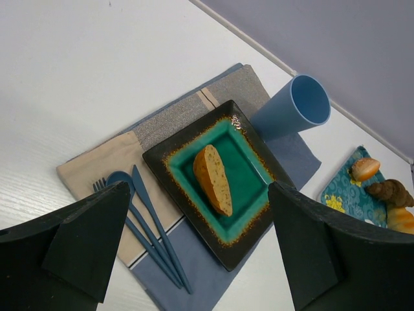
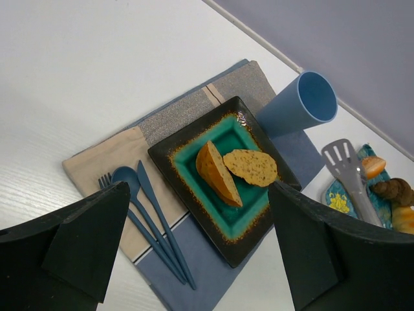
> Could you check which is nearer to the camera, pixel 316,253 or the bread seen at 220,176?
pixel 316,253
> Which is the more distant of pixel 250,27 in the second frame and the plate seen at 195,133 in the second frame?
pixel 250,27 in the second frame
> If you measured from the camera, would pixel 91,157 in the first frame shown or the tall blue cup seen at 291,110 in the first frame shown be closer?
pixel 91,157 in the first frame shown
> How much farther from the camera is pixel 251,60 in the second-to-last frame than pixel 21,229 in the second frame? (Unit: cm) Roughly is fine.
48 centimeters
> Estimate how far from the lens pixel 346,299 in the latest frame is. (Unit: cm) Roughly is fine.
7 centimeters
